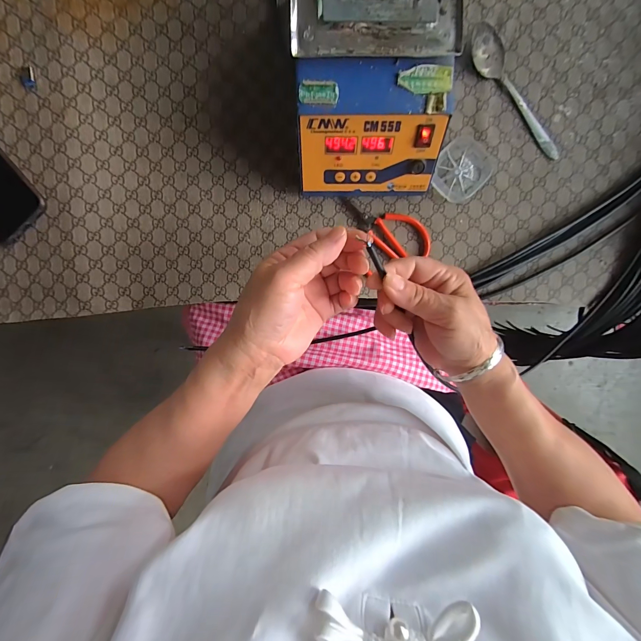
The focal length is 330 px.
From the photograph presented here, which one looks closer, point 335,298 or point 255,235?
point 335,298

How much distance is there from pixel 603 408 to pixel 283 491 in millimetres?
997

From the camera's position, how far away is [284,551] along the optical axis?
0.163 m

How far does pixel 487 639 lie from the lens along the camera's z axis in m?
0.149

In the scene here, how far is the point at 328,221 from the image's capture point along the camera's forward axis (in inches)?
14.64

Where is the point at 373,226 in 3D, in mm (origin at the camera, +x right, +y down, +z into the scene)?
(60, -107, 372)

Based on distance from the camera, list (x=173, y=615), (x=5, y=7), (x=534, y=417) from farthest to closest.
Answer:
1. (x=5, y=7)
2. (x=534, y=417)
3. (x=173, y=615)

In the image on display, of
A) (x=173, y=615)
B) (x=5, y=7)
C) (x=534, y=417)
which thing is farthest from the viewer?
(x=5, y=7)

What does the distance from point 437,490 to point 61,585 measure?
205mm

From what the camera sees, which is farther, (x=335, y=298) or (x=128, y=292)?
(x=128, y=292)

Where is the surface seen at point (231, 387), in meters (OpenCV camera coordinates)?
(-0.063, 0.047, 0.233)

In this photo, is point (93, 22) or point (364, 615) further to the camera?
point (93, 22)

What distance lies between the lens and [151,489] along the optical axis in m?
0.233

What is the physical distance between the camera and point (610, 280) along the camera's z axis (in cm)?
35.9

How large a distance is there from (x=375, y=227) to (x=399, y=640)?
33.7cm

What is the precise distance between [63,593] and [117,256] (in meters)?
0.309

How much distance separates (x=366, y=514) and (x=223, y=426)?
12.6cm

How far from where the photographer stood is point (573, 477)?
0.251 metres

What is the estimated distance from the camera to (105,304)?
369mm

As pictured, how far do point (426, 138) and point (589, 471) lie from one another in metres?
0.308

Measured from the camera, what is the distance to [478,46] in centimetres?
33.6

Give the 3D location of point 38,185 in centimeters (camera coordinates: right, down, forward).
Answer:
(-29.9, -14.3, 34.7)

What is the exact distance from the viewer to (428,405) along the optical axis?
37.4cm
